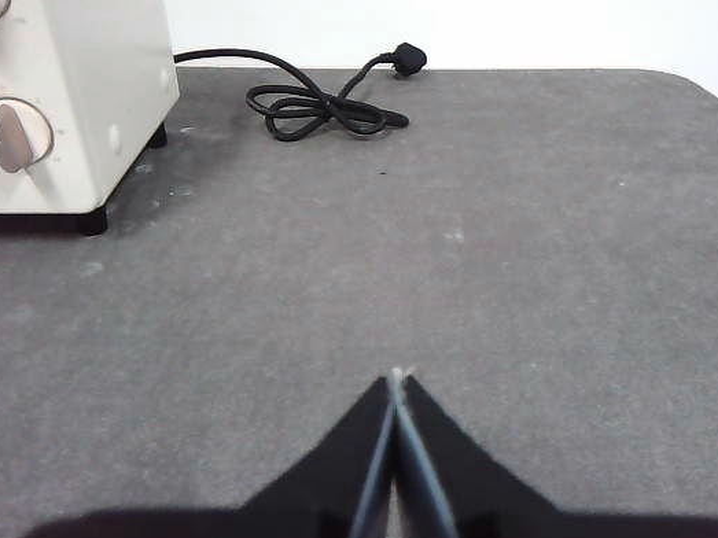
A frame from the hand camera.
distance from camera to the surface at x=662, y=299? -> approx. 35.3 centimeters
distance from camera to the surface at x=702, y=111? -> approx. 62.1 centimeters
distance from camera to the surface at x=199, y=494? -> approx. 24.8 centimeters
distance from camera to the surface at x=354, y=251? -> approx. 39.7 centimeters
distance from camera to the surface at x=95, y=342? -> approx. 32.5 centimeters
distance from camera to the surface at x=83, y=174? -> approx. 36.8 centimeters
